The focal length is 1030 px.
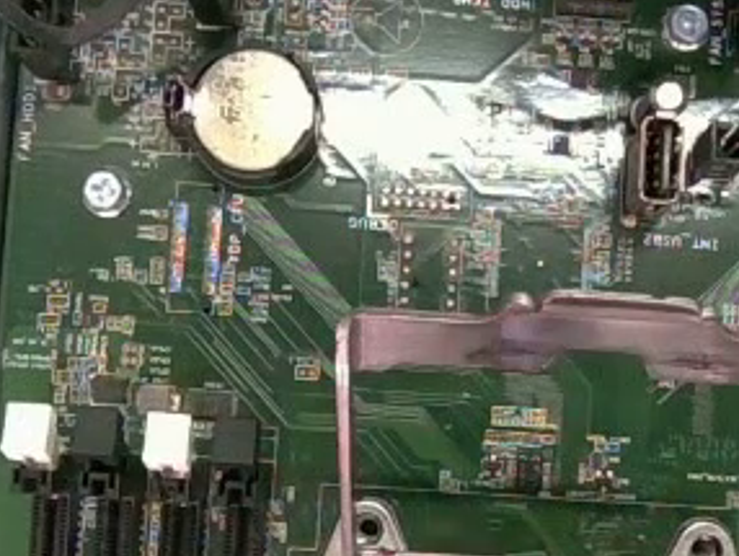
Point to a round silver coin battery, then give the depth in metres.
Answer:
[257,112], 0.173 metres

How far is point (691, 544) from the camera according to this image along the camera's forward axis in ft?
0.53

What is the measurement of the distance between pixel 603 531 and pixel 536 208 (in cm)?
5.5

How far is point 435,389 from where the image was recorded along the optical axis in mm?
170

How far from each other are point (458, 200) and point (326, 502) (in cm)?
5.5

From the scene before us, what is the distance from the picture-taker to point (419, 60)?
0.18m

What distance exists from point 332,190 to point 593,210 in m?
0.04

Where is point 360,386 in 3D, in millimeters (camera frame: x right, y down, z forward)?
(-1, 18, 170)

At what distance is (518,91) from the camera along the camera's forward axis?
0.583 ft

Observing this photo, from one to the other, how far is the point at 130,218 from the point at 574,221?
0.243ft

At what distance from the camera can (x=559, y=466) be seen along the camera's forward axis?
16.6 centimetres

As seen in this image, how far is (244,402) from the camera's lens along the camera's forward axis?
0.17 metres

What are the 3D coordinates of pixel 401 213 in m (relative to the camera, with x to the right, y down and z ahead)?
(0.006, -0.010, 0.175)

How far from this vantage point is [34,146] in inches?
7.06

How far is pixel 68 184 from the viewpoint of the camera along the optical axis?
7.01 inches
